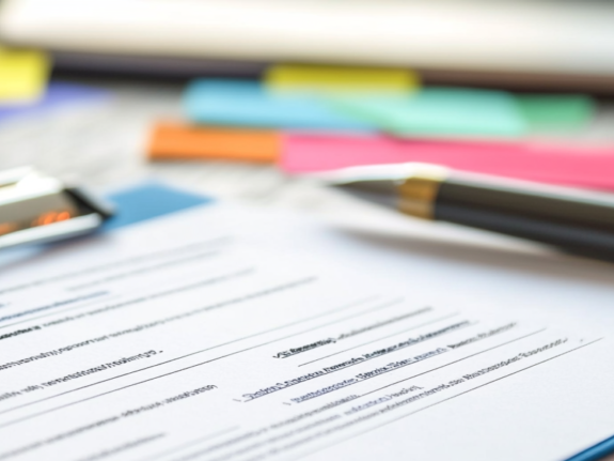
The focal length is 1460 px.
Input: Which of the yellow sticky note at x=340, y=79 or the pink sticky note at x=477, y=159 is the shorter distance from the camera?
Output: the pink sticky note
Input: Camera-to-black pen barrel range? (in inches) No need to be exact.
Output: 13 in
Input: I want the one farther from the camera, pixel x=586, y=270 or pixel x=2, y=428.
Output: pixel x=586, y=270
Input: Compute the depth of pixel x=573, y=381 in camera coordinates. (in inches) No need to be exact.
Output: 11 in
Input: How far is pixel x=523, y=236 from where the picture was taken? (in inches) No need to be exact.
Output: 13 in
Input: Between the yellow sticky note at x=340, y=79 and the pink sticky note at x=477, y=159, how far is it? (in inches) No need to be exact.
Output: 3 in
